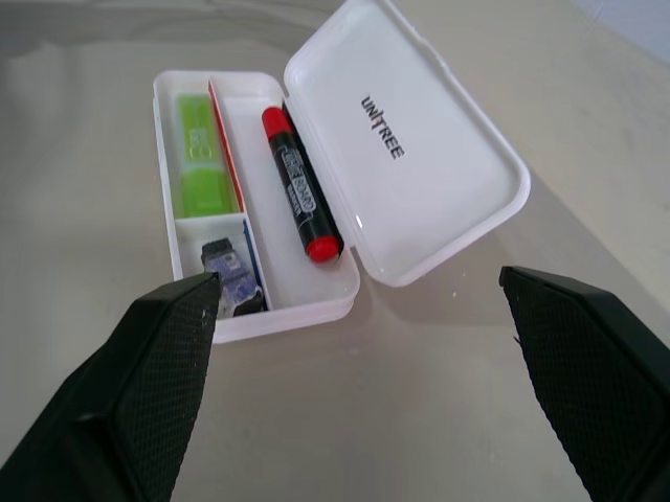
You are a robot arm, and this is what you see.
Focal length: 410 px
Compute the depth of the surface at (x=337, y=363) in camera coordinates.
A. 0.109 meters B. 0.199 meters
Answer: B
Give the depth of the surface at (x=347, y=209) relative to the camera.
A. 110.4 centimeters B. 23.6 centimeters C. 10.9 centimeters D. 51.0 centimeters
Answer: B
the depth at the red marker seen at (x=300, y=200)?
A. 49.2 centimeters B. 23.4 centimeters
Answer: B
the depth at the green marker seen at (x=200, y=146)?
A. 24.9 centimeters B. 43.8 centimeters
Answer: A
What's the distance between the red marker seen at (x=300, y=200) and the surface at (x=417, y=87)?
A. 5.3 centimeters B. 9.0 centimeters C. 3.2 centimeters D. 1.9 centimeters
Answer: B
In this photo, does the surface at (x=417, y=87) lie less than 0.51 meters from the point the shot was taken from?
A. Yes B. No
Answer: A
